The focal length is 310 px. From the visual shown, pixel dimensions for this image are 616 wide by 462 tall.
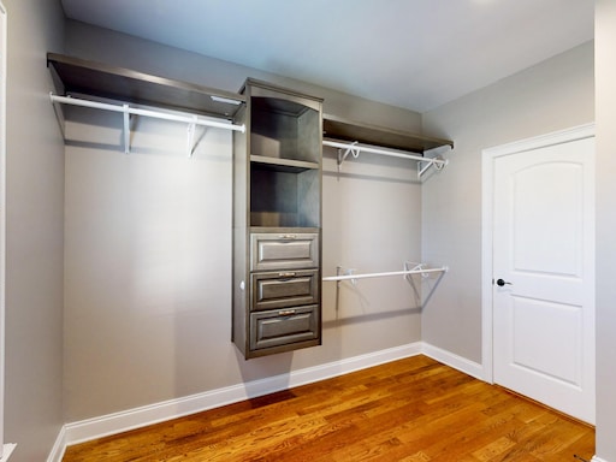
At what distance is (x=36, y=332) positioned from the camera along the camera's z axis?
1514 mm

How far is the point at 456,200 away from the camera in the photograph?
2.99 m

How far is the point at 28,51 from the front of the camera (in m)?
1.40

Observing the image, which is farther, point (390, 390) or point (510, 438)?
point (390, 390)

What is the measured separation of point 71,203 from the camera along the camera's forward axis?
6.49 ft

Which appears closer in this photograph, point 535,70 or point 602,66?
point 602,66

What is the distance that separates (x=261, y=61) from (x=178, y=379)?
7.98 ft

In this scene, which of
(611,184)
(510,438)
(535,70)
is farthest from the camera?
(535,70)

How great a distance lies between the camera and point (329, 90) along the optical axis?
2876 mm

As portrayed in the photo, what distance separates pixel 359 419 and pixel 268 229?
1.48 metres

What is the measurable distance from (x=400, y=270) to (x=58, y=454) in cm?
286

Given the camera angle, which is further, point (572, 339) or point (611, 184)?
point (572, 339)

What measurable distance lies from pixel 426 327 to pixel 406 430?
1.41m

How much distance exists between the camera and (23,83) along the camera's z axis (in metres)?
1.36

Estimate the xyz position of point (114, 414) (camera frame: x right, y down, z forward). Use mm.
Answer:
(-1243, 1188, 2086)

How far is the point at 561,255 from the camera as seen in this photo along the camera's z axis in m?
2.26

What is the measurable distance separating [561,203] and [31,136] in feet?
10.7

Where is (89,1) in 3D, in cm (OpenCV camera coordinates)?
(-124, -131, 184)

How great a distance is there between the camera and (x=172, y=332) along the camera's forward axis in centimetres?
224

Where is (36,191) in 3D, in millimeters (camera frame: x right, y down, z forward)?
(-1251, -181, 1510)

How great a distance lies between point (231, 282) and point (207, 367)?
645 millimetres

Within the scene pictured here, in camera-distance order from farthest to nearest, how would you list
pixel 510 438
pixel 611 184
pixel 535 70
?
pixel 535 70 > pixel 510 438 > pixel 611 184

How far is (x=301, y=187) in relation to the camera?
8.24 ft
